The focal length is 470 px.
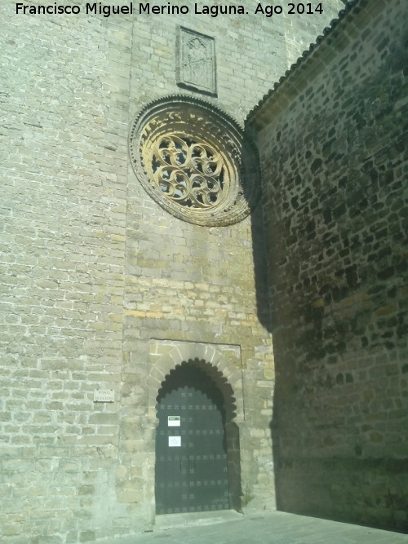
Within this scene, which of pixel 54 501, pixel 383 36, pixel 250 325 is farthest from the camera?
pixel 250 325

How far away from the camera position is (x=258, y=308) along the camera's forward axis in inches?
314

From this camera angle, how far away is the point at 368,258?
618 centimetres

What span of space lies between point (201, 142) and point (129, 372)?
4.69 metres

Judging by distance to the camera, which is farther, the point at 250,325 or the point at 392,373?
the point at 250,325

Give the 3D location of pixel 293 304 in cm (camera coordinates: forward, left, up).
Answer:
(752, -143, -52)

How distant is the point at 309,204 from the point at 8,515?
5.90 meters

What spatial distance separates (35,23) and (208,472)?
301 inches

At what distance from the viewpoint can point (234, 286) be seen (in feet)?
25.9

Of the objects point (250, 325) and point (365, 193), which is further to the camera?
point (250, 325)

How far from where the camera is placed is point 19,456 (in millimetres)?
5551

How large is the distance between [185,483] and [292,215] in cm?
453

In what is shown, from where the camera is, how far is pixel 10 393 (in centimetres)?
571

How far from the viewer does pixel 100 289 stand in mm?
6648

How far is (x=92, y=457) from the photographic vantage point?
19.4ft

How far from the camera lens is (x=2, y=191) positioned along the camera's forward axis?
6.50m

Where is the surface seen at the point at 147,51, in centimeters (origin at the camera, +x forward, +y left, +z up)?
(862, 104, 406)

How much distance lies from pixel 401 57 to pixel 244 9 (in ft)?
17.0

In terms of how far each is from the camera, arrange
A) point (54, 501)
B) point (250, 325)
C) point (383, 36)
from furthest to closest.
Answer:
point (250, 325)
point (383, 36)
point (54, 501)

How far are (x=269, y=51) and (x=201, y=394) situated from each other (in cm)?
733

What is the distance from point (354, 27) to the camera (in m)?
7.01

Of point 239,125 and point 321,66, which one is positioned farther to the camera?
point 239,125

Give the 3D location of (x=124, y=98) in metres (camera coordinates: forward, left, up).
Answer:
(7.92, 1.34, 2.94)
